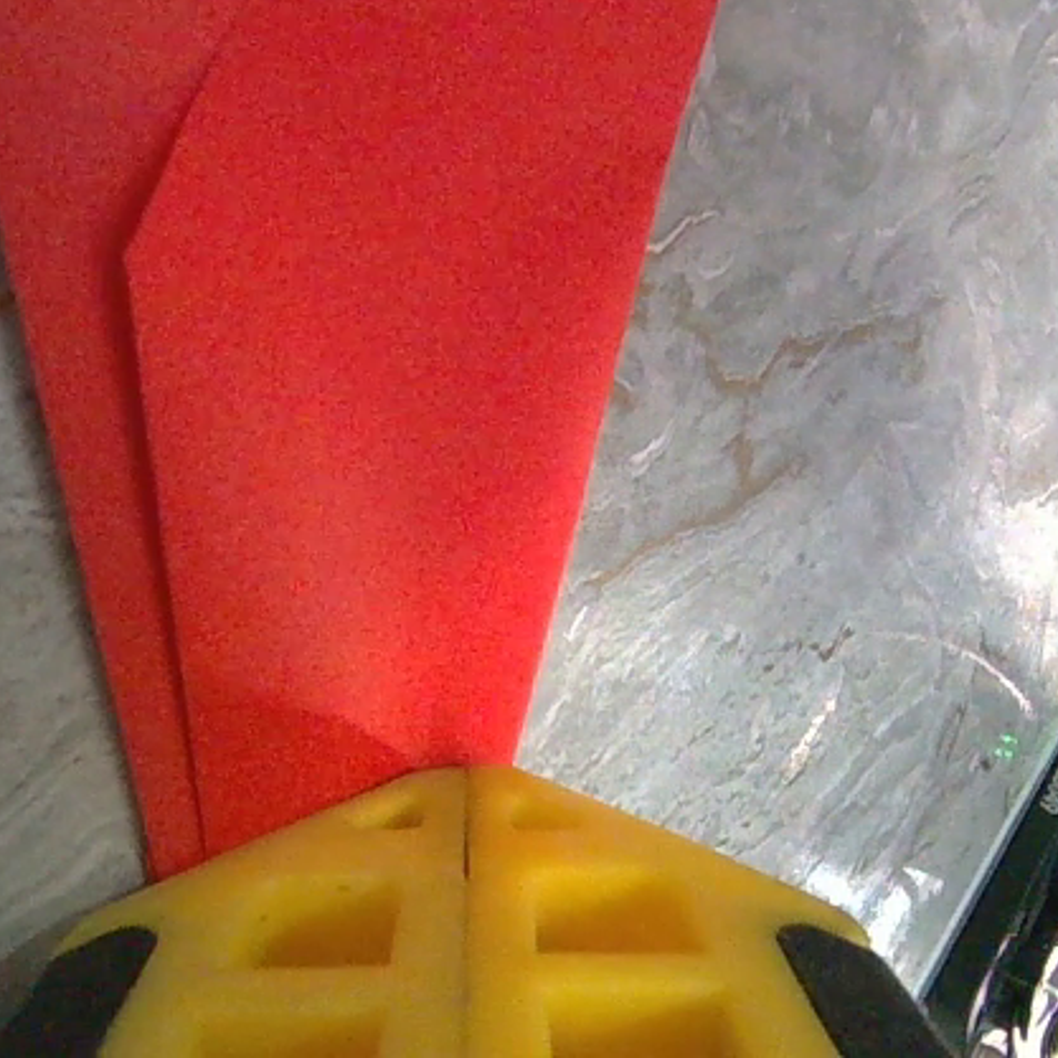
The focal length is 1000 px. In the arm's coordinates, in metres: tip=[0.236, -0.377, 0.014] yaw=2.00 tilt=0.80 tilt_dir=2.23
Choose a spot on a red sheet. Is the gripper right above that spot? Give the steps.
Red sheet: pixel (389, 247)
Spot straight below the gripper: (439, 813)
Gap right in the picture ≈ -0.009 m
Gap up in the picture ≈ 0.054 m
Picture right, in the arm's axes = (cos(yaw), sin(yaw)) = (cos(2.00), sin(2.00)) = (-0.416, 0.909)
Picture up, in the arm's axes = (-sin(yaw), cos(yaw)) = (-0.909, -0.416)
Move = gap right * picture right + gap up * picture up = -0.009 * (-0.416, 0.909) + 0.054 * (-0.909, -0.416) = (-0.045, -0.031) m
Target = tip + move = (0.236, -0.377) + (-0.045, -0.031) = (0.191, -0.408) m
Distance to move = sqrt((-0.045)^2 + (-0.031)^2) = 0.055 m
Lined up (within 0.02 m)? 0.055 >= 0.02, so no
